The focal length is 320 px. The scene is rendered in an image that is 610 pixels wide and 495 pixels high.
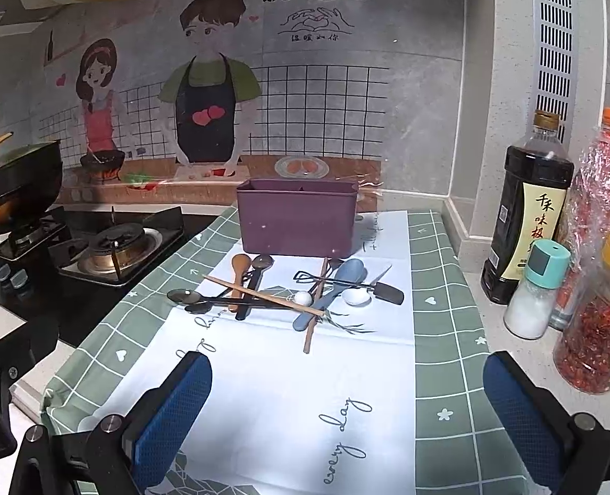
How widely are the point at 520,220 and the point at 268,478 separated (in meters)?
0.38

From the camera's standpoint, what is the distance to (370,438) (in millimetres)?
226

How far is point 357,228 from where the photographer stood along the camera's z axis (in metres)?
0.60

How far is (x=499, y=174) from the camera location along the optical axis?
0.39 m

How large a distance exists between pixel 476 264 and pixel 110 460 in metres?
0.50

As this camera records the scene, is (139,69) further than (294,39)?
Yes

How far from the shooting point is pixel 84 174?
0.83 meters

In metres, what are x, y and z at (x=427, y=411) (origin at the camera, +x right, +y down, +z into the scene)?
(0.103, 0.143, 0.240)

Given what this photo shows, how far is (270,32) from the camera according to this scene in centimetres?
55.0

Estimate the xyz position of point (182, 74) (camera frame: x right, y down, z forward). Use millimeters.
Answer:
(-294, -396, 630)

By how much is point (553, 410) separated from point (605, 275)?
0.889 ft

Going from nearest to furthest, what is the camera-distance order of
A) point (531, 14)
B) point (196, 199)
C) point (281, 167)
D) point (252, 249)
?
1. point (531, 14)
2. point (252, 249)
3. point (281, 167)
4. point (196, 199)

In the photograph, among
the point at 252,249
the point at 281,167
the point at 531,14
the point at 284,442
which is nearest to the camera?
the point at 284,442

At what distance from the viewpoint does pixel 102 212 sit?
75.4 cm

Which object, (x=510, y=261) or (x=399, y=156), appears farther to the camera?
(x=399, y=156)

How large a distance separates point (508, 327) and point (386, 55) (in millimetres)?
517

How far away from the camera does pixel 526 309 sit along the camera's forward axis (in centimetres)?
30.6

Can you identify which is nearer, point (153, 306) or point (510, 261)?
point (510, 261)

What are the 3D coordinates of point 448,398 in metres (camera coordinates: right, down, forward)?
(0.125, 0.136, 0.245)

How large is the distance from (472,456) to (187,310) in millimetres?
348

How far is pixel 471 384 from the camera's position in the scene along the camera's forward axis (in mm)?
249

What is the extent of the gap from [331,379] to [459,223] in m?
0.35

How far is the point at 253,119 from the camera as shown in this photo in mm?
645
